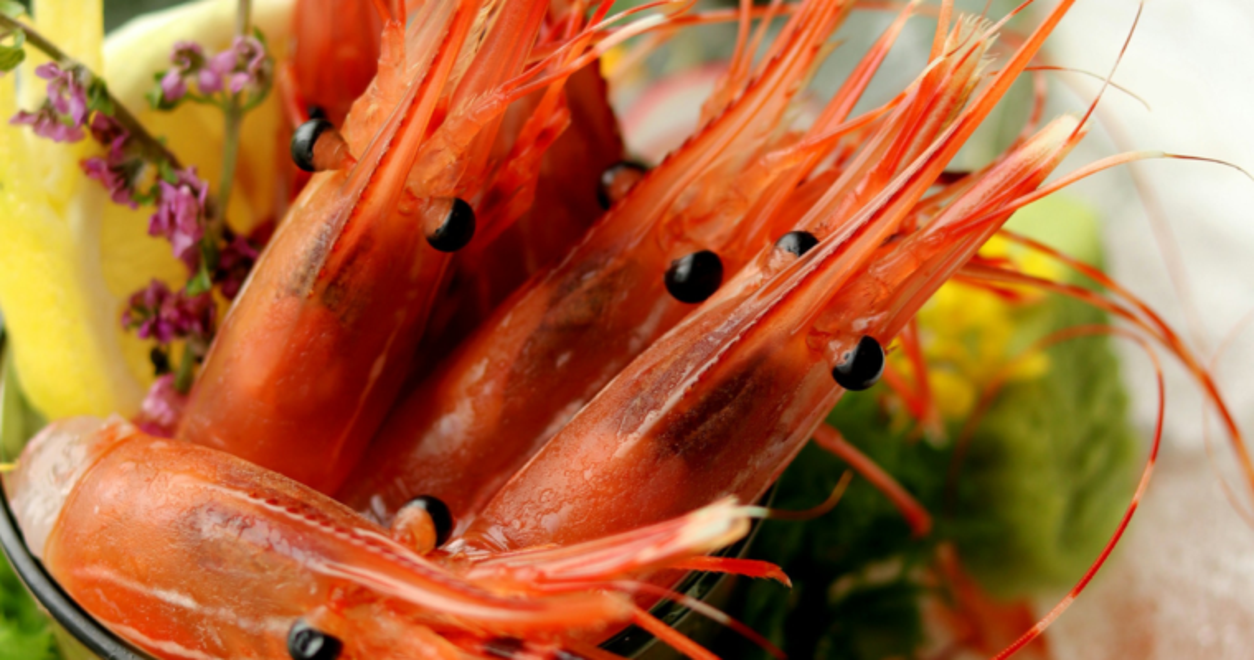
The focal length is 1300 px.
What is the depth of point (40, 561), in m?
0.141
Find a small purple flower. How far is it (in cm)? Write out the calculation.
Position in the image: (182, 215)
Endpoints: (182, 170), (188, 268)
Size in pixels = √((188 - 182)² + (268 - 170)²) = 98 px
Actual size ≈ 1.2 cm
Depth = focal length × actual size / size in pixels = 1300 × 1.2 / 98 = 15.9 cm
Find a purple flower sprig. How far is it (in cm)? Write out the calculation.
Position in the image: (215, 75)
Endpoints: (149, 91), (273, 65)
Size in pixels = √((273 - 149)² + (91 - 65)²) = 127 px
Actual size ≈ 1.6 cm
Depth = focal length × actual size / size in pixels = 1300 × 1.6 / 127 = 16.4 cm
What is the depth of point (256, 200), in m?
0.184
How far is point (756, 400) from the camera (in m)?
0.135
